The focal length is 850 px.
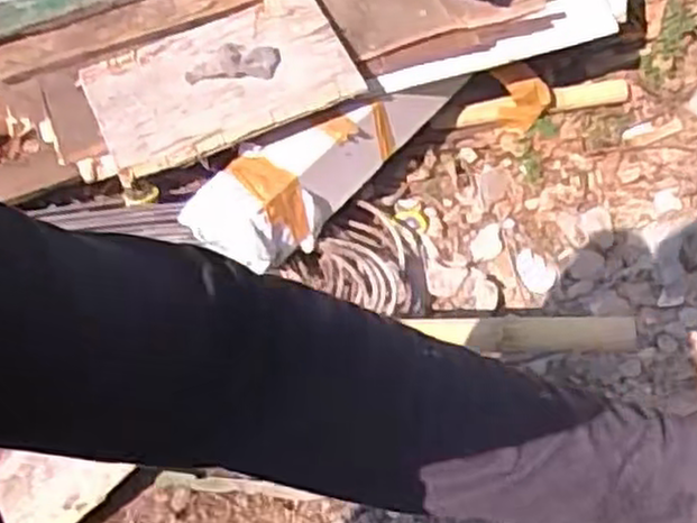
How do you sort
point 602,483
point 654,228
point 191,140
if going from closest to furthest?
point 602,483, point 191,140, point 654,228

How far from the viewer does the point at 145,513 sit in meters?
1.483

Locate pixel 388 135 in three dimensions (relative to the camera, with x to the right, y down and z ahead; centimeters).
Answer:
(7.9, -24.7, 166.4)

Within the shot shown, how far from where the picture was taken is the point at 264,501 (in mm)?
1494

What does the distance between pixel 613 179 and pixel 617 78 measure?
26.2 centimetres

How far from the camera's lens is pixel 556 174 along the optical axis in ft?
5.986

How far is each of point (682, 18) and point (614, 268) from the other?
2.182 feet

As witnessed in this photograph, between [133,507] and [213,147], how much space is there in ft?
2.147

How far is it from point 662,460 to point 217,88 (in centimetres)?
128.3

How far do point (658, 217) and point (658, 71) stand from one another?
0.391m

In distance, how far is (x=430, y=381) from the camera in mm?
466

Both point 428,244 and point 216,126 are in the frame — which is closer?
point 216,126

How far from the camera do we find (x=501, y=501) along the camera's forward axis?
0.478 metres

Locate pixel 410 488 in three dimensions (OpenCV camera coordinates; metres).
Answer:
(0.035, 0.129, 0.481)

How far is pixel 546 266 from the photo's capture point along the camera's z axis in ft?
5.666

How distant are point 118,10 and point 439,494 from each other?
4.845 ft

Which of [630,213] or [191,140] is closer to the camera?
[191,140]

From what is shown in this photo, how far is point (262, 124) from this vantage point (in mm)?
1573

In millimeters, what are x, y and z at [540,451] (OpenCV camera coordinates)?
(106, 105, 467)

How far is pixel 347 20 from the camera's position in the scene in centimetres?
176.5

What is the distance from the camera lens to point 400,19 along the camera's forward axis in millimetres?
1726

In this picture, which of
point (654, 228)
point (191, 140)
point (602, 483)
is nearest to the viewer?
point (602, 483)
